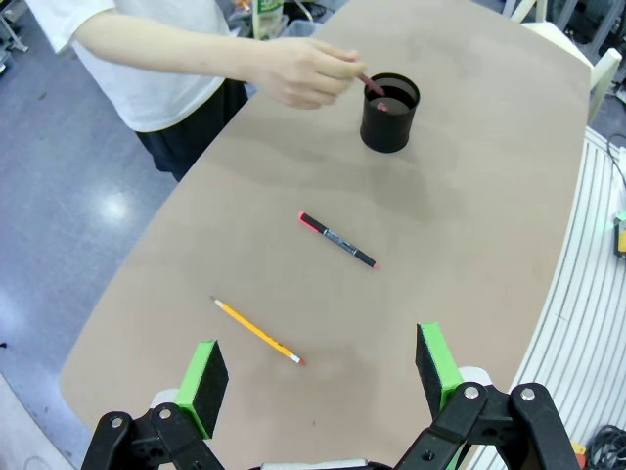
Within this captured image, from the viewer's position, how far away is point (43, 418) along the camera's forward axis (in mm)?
1303

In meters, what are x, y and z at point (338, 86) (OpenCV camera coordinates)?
(0.028, -0.187, 0.397)

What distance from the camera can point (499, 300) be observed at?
18.40 inches

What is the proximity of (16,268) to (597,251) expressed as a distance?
262.3cm

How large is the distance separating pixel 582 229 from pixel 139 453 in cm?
84.7

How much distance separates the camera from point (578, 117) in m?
0.566

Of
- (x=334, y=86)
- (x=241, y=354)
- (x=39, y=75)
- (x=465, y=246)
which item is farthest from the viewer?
(x=39, y=75)

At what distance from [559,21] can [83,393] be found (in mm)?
2817

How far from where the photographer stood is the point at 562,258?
61.2 cm

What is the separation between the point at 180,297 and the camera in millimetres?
499

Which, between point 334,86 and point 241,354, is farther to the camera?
point 241,354

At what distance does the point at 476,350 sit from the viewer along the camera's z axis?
0.447 meters

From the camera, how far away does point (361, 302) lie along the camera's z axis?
18.98 inches

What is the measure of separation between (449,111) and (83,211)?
6.141 feet

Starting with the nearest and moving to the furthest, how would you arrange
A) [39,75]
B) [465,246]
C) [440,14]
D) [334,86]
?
[334,86], [465,246], [440,14], [39,75]

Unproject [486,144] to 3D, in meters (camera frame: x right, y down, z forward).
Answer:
(0.297, -0.170, 0.552)

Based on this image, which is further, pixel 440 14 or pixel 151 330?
pixel 440 14

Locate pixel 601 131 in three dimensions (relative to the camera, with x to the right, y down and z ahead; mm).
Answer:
(1744, -676, 1588)

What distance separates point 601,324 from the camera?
560 mm

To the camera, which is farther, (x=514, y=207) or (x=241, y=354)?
(x=514, y=207)

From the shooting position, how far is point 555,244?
0.488 meters

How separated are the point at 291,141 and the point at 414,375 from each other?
408mm

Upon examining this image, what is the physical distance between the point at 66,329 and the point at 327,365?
1656mm
